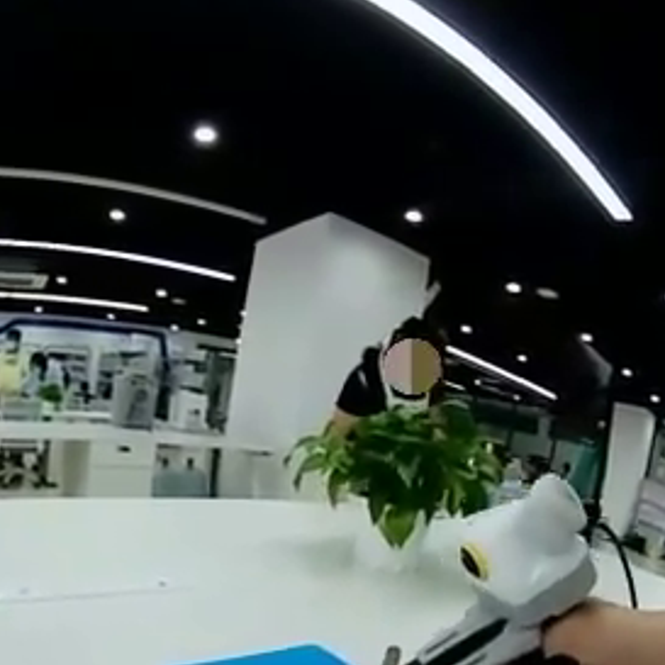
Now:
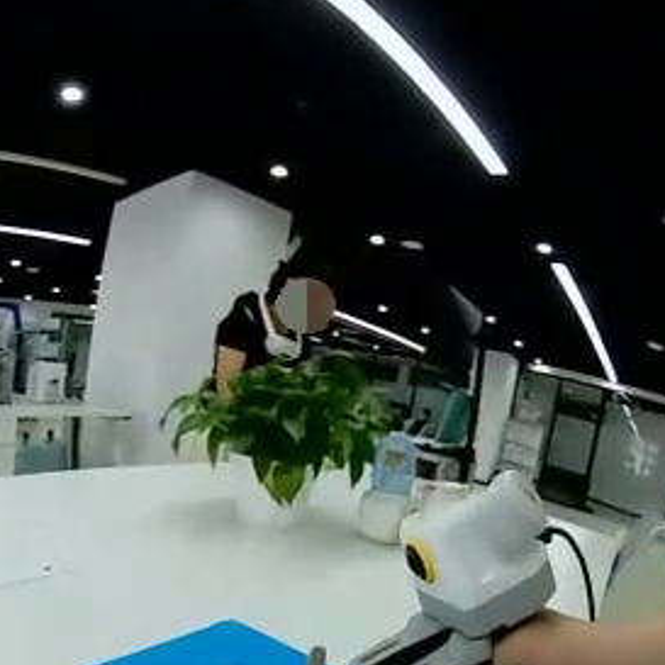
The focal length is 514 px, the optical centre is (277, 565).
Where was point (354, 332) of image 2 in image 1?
[494, 381]
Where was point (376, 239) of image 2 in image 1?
[512, 287]
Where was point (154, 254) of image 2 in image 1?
[295, 293]
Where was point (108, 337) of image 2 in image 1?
[248, 372]
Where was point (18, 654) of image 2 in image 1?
[118, 653]
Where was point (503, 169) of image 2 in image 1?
[627, 214]
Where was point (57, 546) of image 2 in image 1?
[174, 566]
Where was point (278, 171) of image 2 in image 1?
[414, 216]
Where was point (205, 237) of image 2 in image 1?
[345, 279]
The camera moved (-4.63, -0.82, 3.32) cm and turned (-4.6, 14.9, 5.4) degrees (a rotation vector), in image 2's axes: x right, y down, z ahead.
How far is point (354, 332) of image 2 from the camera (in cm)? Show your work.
In image 1: (494, 381)
Lens distortion: too large to triangulate
Depth by eye ≈ 519.1 cm
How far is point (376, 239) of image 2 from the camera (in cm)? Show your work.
In image 1: (512, 287)
Lens distortion: too large to triangulate
Depth by eye ≈ 364.2 cm
